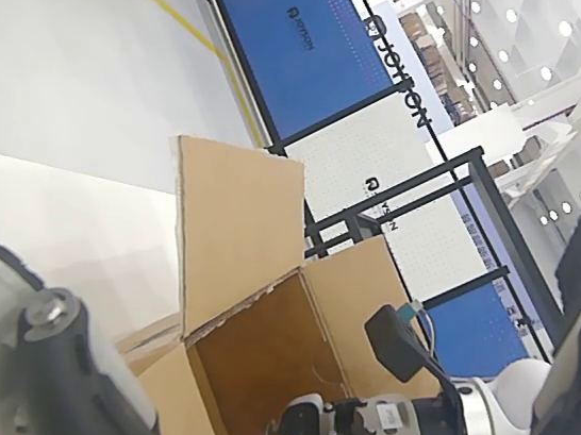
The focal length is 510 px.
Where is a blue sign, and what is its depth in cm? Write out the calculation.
Location: (306, 47)
Edge pixels: (245, 58), (354, 7)
Size in pixels = √((354 − 245)² + (58 − 7)²) = 120 px
Actual size ≈ 86.5 cm
Depth = focal length × actual size ÷ size in pixels = 510 × 86.5 ÷ 120 = 367.6 cm
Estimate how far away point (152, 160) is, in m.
2.078
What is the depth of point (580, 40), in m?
5.721
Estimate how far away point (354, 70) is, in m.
3.528
